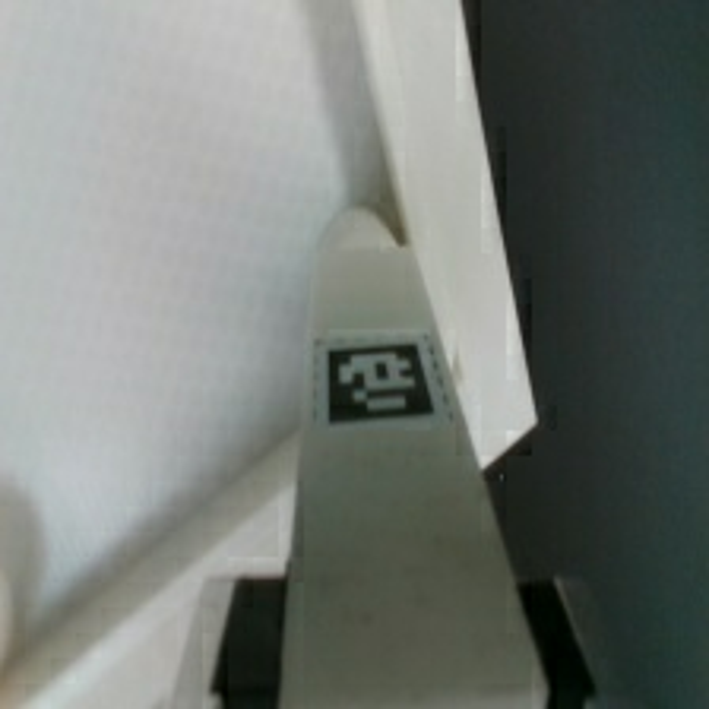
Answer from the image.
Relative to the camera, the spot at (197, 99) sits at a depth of 17.1 cm.
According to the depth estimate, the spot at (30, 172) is 16.9 cm from the camera.
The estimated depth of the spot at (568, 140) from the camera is 18.7 cm.
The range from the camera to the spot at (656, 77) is 18.6 cm.
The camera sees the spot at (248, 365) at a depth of 18.8 cm.
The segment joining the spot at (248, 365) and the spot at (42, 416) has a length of 7.5 cm.
